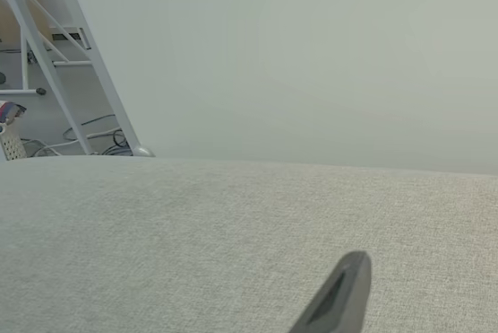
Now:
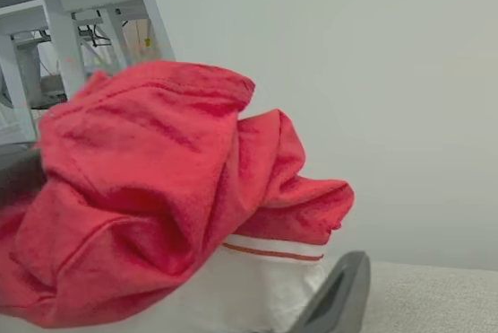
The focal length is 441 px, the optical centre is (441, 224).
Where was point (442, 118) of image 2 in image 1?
[355, 19]
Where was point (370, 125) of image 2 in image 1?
[280, 24]
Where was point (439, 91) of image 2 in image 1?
out of view
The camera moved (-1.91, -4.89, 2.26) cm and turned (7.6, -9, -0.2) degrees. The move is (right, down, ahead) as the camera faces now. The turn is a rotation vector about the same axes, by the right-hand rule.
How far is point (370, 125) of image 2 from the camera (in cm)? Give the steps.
Same point in image 1: (280, 24)
Lens distortion: small
Corrected for the turn = (280, 24) rotated by (-7.6, 9, 0.2) degrees = (361, 97)
Parallax in y = 97 - 125 = -28 px
Pixels from centre = 97 - 224 = -127 px
Depth = (focal length * move down - pixels from centre * move ahead) / parallax = (441 * (-4.89) - (-127) * 2.26) / (-28) = (-2156.49 - (-287.02)) / (-28) = -1869.47 / (-28) = 66.8 cm
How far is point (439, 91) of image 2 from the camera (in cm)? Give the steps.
Same point in image 1: out of view, so can't triangulate
Estimated depth ≈ 59.8 cm
